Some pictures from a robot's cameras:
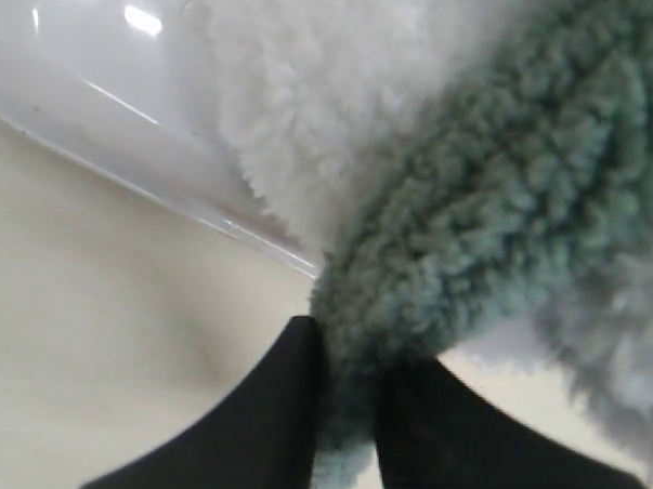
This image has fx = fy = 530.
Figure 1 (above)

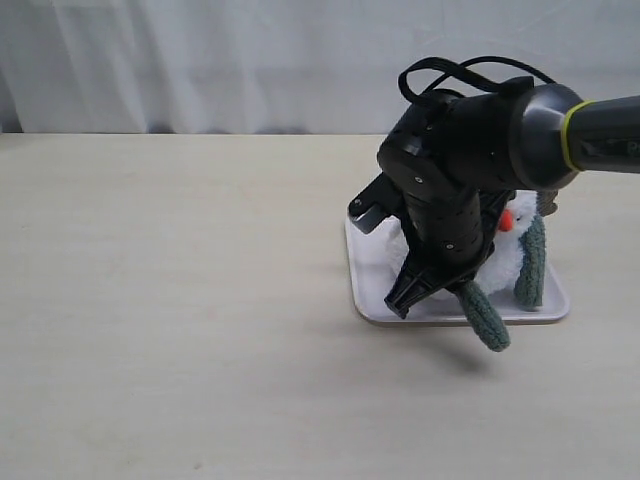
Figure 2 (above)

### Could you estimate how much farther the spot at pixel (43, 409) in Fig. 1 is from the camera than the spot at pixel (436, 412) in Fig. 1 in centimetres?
It's 10.7 cm deeper.

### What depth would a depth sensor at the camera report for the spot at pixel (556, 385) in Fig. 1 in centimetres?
It's roughly 30.0 cm from the lens.

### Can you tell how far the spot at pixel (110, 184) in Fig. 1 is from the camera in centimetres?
16.4 cm, roughly.

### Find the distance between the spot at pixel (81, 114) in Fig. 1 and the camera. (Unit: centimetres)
It's 15.3 cm away.

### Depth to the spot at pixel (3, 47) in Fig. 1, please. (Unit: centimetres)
Depth: 13.9 cm.

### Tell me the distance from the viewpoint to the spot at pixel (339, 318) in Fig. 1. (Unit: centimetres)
It's about 10.6 cm away.

